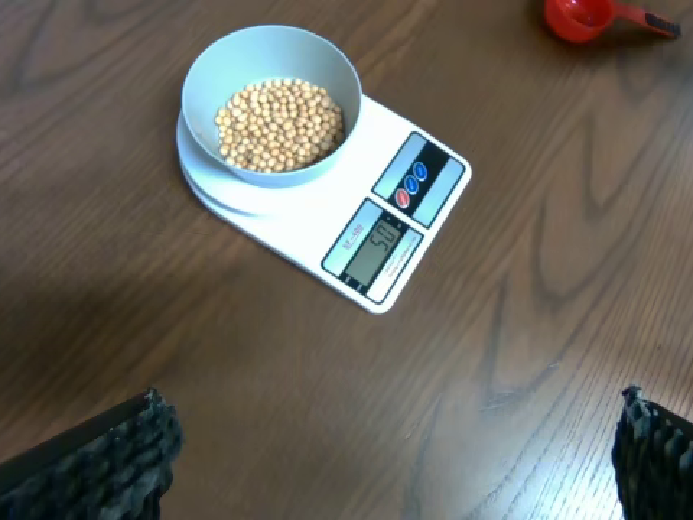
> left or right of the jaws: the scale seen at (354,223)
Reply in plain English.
Left, no doubt.
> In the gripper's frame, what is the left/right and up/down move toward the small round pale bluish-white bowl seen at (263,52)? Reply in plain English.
Move the gripper 10.3 cm left and 5.8 cm up.
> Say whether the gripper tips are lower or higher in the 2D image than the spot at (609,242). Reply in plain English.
The gripper tips are lower in the 2D image.
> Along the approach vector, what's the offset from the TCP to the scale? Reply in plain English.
Roughly 26.8 cm.
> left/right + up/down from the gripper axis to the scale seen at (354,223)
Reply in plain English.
In gripper coordinates, pointing the fingers straight at the scale seen at (354,223) calls for a shift of 3.6 cm left and 6.2 cm down.
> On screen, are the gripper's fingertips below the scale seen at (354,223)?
Yes.
